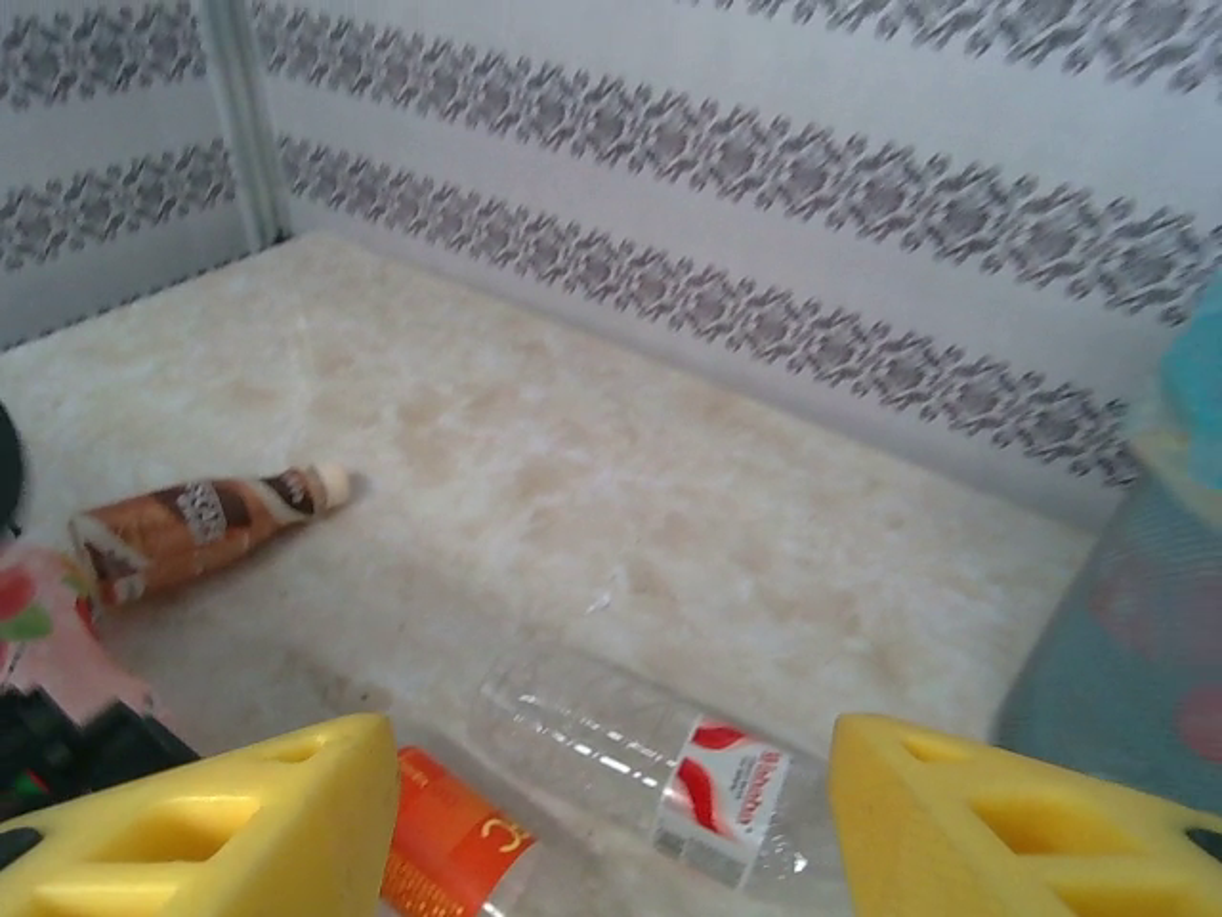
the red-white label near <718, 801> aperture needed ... 4.9 centimeters
